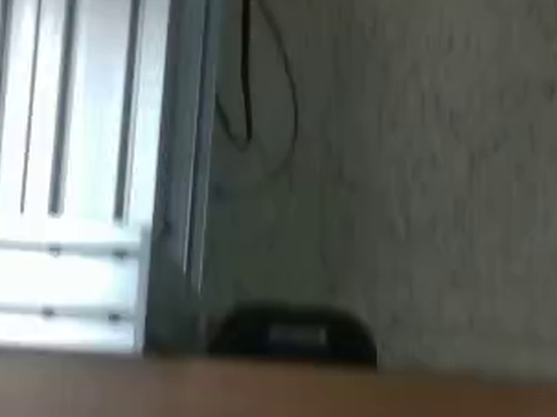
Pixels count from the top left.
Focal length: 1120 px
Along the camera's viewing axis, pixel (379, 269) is 1.3 m out.
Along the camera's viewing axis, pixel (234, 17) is 1.3 m out.
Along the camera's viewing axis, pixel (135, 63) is 0.5 m out.
